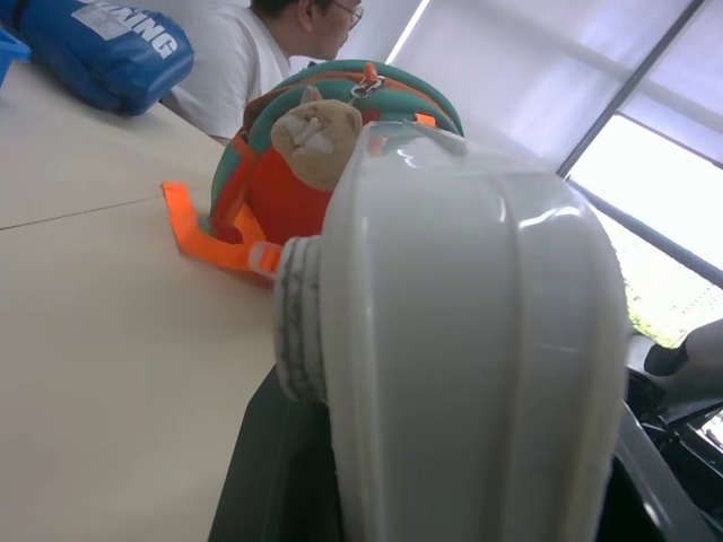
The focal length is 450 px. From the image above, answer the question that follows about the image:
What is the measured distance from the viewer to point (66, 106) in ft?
1.456

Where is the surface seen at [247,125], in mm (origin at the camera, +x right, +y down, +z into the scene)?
(-99, -128, 388)

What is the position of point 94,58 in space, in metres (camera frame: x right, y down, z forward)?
(-0.290, -0.234, 0.478)

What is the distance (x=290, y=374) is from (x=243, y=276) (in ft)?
1.062

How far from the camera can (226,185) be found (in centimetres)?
39.7

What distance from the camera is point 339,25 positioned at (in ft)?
3.010

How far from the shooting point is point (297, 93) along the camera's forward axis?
34.6 cm

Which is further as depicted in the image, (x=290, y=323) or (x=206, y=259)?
(x=206, y=259)

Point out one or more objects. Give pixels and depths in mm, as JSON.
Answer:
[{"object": "white shirt", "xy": [243, 68], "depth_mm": 857}]

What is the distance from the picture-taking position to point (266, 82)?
0.879 metres

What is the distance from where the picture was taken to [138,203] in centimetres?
37.1

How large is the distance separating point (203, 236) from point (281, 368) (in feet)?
1.130

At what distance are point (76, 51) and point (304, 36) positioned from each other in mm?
545

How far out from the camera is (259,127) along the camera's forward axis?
0.371 meters

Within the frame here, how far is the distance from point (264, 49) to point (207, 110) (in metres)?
0.180

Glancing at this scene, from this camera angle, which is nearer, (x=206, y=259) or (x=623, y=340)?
(x=623, y=340)

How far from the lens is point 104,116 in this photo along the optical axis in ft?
1.561
